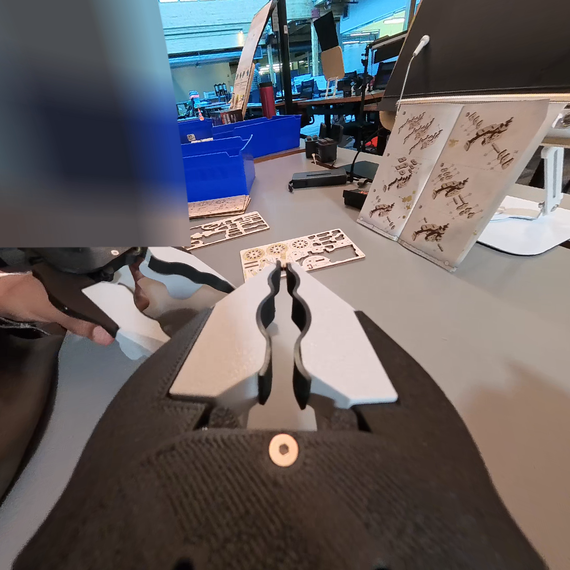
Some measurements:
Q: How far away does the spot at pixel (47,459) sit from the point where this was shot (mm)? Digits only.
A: 176
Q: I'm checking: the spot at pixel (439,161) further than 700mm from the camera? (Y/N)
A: N.
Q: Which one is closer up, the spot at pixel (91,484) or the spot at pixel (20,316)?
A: spot at pixel (91,484)
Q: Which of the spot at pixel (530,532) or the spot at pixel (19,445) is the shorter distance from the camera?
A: spot at pixel (530,532)
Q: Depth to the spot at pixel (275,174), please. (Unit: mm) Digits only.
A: 700
